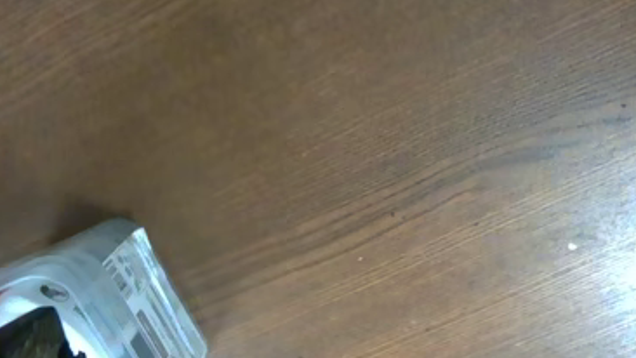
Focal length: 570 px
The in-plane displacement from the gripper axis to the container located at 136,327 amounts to 10.5 cm left and 14.0 cm down.
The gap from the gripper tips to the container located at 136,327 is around 23.0 cm.
